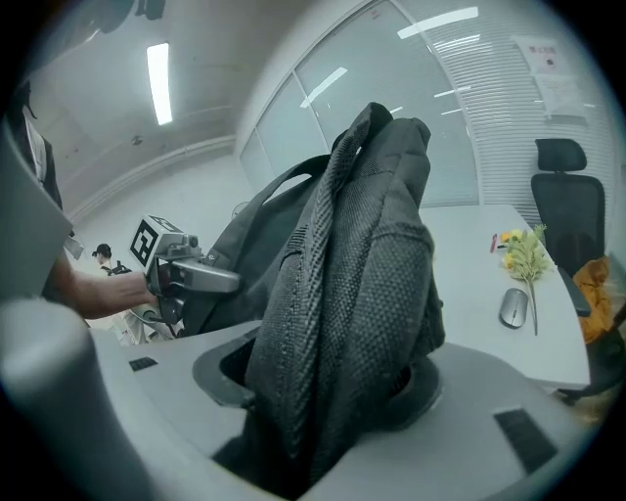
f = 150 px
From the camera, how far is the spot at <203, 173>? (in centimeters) 241 cm
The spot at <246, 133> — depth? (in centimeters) 197 cm
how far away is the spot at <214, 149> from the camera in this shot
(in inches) 96 in
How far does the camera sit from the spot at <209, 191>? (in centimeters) 252 cm
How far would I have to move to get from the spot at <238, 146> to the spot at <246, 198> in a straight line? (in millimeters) 1077 mm
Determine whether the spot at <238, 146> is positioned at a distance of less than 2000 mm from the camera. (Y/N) N
